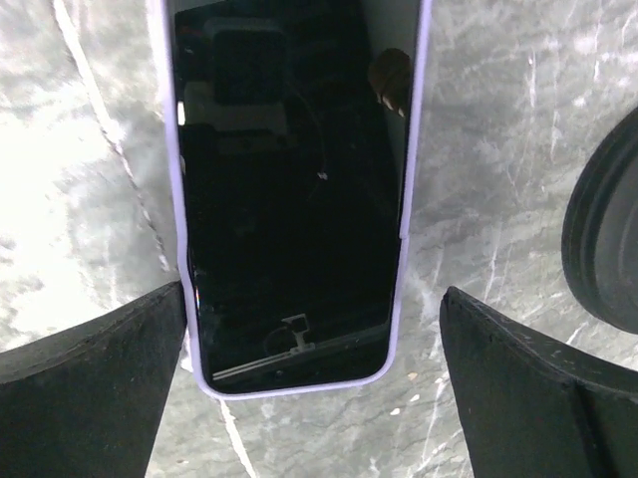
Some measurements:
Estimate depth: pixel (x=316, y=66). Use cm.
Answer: 12.8
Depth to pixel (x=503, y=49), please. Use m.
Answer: 0.140
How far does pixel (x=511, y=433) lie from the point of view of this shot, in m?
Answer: 0.087
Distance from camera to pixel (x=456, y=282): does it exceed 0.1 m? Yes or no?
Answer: yes
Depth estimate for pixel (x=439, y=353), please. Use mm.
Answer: 182
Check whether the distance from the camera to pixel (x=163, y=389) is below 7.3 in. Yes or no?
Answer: yes
